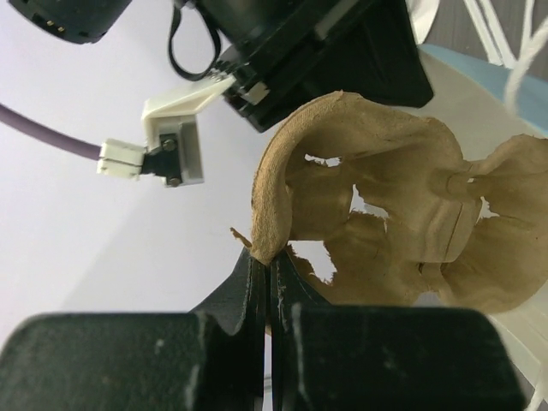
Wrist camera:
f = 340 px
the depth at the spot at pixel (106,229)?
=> 67.3 centimeters
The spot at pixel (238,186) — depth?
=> 73.5 centimeters
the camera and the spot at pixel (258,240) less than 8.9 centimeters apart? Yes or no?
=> no
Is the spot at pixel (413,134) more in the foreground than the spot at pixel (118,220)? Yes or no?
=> yes
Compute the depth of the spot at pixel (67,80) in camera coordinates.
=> 60.8 centimeters
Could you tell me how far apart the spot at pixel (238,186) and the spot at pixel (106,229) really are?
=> 28.2 centimeters
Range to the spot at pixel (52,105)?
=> 61.0 centimeters
